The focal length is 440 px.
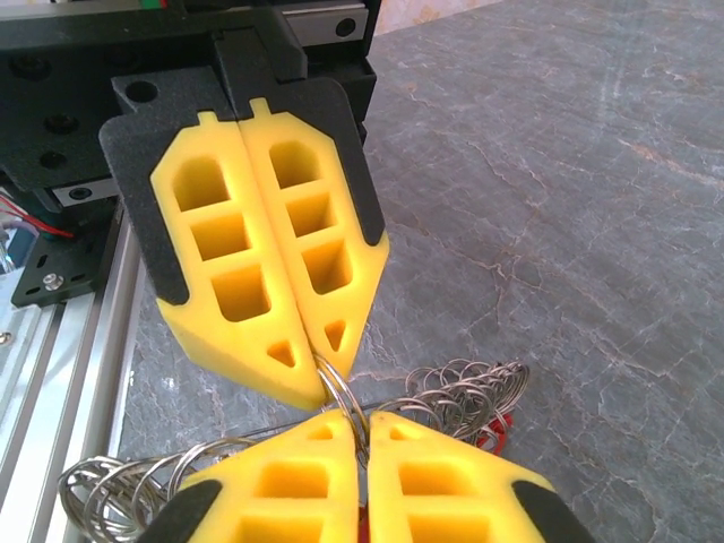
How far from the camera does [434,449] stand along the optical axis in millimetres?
73

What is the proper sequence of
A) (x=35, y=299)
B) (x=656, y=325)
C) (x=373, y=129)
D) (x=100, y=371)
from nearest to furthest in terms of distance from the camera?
(x=656, y=325) → (x=100, y=371) → (x=35, y=299) → (x=373, y=129)

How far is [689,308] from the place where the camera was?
23.9 cm

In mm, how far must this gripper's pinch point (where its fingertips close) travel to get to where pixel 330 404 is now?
10

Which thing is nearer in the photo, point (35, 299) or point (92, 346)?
point (92, 346)

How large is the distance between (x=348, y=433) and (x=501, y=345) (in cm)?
18.2

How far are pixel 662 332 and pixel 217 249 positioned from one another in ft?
0.77

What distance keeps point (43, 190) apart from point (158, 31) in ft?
0.19

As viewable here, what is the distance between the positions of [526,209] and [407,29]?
39.7 centimetres

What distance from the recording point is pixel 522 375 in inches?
8.73

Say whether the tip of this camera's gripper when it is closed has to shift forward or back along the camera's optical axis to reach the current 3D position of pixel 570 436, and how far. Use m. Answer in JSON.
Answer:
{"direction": "forward", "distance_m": 0.112}

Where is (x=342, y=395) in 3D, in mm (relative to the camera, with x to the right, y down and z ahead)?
(-5, 27, 92)

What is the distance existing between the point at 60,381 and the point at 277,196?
27.5 cm

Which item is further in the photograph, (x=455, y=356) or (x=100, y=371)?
(x=100, y=371)

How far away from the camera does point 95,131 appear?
0.345ft

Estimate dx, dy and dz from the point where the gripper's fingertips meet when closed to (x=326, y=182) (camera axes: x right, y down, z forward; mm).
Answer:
(-9, -54, 5)

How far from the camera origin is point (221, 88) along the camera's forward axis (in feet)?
0.32

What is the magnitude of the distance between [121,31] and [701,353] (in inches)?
10.67

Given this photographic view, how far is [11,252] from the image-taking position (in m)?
0.38

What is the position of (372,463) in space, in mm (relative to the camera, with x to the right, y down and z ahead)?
(1, 31, 69)

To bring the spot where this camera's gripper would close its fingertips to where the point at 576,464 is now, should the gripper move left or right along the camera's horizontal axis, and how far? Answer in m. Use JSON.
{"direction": "right", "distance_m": 0.094}

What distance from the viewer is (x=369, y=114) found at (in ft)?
1.47

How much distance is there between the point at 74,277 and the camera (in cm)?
33.9

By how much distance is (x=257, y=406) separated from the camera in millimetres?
244

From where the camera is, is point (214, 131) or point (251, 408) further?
point (251, 408)

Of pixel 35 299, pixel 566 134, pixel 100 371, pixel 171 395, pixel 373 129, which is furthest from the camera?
pixel 373 129

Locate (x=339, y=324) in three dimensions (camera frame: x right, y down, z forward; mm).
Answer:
(-6, 12, 97)
